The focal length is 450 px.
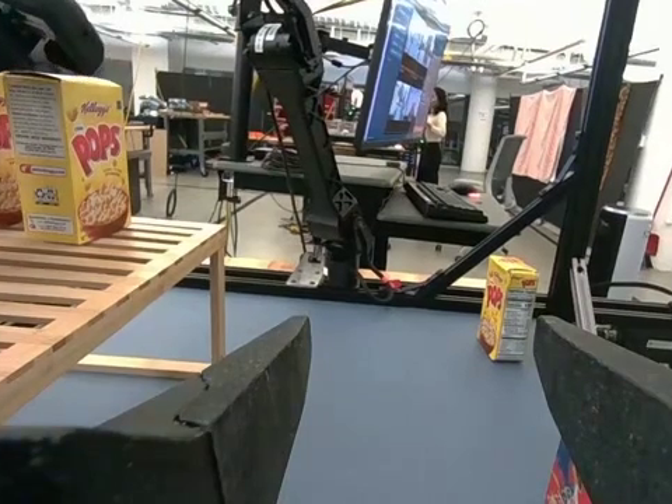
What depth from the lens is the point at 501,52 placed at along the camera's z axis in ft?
15.15

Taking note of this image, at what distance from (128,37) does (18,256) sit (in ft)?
18.75

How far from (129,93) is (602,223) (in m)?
5.29

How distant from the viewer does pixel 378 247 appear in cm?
113.5

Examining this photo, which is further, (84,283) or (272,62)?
(272,62)

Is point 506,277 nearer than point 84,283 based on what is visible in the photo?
No

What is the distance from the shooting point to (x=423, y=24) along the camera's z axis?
1.11 m

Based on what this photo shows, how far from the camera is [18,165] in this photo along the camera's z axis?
355mm

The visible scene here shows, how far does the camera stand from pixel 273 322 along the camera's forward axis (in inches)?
25.25

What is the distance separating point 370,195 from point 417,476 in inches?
32.29

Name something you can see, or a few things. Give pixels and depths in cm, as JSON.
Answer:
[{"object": "yellow boxes", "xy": [65, 133], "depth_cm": 34.3}]

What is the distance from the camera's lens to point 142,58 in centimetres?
524.2

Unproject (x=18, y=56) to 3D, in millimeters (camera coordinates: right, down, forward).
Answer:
(-199, -124, 308)

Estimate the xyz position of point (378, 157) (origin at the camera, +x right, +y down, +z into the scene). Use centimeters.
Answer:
(15.2, -32.8, 157.4)

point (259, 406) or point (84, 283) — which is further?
point (84, 283)

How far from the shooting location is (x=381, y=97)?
1004 millimetres

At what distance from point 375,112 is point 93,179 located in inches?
28.85

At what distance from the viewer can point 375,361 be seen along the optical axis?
0.55 metres
